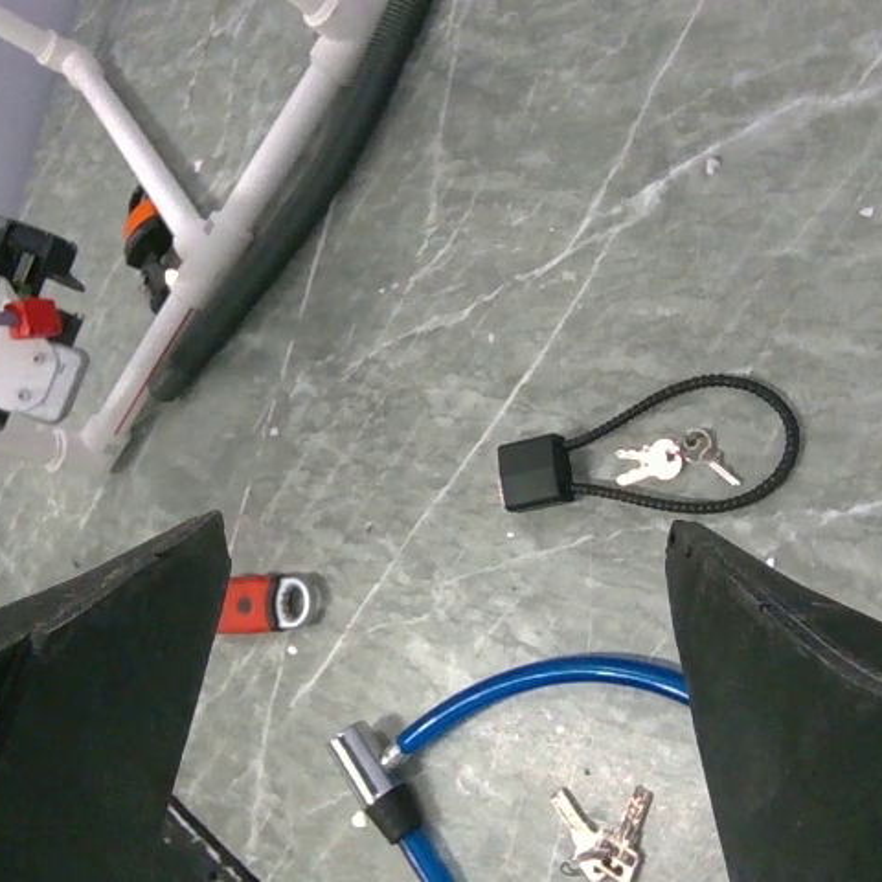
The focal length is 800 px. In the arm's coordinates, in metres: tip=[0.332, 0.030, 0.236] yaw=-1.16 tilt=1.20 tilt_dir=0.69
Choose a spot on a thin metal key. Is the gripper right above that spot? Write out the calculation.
Thin metal key: pixel (701, 451)
Where the gripper would land: (786, 587)
Error right in the image ≈ -0.031 m
Error up in the image ≈ 0.061 m
Image right, in the arm's axes = (cos(yaw), sin(yaw)) = (cos(-1.16), sin(-1.16)) = (0.399, -0.917)
Image up, in the arm's axes = (-sin(yaw), cos(yaw)) = (0.917, 0.399)
Move = error right × image right + error up × image up = -0.031 × (0.399, -0.917) + 0.061 × (0.917, 0.399) = (0.044, 0.053) m
Goal = tip + move = (0.332, 0.030) + (0.044, 0.053) = (0.376, 0.083) m
Length of the move = √(0.044² + 0.053²) = 0.069 m
Lined up (within 0.02 m)? 0.069 ≥ 0.02, so no
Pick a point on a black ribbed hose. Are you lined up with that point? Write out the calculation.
Black ribbed hose: pixel (353, 118)
Where the gripper would land: (786, 587)
Error right in the image ≈ -0.235 m
Error up in the image ≈ 0.303 m
Image right, in the arm's axes = (cos(yaw), sin(yaw)) = (cos(-1.16), sin(-1.16)) = (0.399, -0.917)
Image up, in the arm's axes = (-sin(yaw), cos(yaw)) = (0.917, 0.399)
Move = error right × image right + error up × image up = -0.235 × (0.399, -0.917) + 0.303 × (0.917, 0.399) = (0.184, 0.336) m
Goal = tip + move = (0.332, 0.030) + (0.184, 0.336) = (0.516, 0.366) m
Length of the move = √(0.184² + 0.336²) = 0.383 m
Lined up (within 0.02 m)? 0.383 ≥ 0.02, so no
